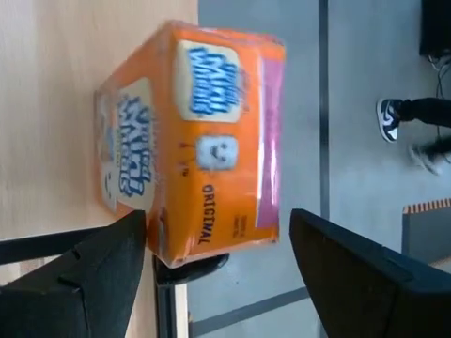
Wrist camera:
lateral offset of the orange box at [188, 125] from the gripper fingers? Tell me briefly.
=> Approximately 0.012 m left.
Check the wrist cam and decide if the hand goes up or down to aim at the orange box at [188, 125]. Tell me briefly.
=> Up from the camera's view.
